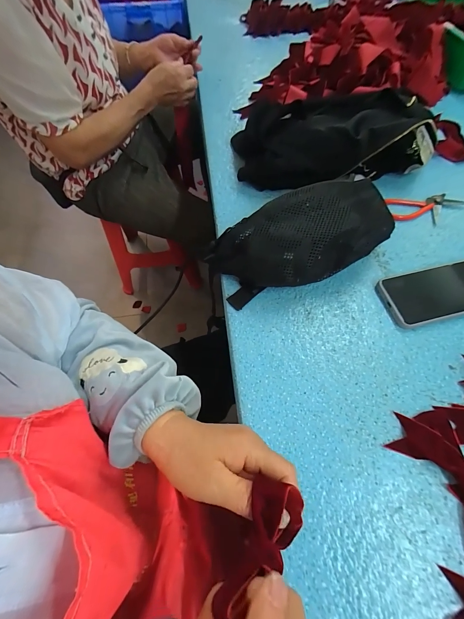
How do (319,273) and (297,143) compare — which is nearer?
(319,273)

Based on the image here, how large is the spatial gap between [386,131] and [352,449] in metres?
0.465

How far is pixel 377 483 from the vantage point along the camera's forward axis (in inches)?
10.84

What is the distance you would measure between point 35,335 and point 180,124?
2.754 ft

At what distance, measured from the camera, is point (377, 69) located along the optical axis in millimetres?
514

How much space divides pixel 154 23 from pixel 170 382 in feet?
5.285

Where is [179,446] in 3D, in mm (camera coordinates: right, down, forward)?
(-44, 113, 222)

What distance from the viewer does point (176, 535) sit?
37.5cm

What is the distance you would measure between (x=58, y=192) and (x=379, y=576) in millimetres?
991

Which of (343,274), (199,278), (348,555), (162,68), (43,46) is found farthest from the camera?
(199,278)

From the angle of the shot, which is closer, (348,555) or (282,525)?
(282,525)

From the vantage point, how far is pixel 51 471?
0.627 ft

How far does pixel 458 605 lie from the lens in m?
0.231

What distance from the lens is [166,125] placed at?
77.6 cm

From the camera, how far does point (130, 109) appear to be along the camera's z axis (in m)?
0.591

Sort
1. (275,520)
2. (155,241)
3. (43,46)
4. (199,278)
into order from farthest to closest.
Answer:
(155,241)
(199,278)
(43,46)
(275,520)

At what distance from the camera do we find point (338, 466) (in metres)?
0.283

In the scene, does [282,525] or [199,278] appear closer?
[282,525]

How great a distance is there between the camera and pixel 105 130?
22.00 inches

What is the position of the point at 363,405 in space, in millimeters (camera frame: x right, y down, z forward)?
(152, 111, 312)

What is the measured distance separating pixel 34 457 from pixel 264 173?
0.479 meters

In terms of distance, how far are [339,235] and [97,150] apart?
534mm

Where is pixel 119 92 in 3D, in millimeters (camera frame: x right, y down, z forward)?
(-267, -512, 634)
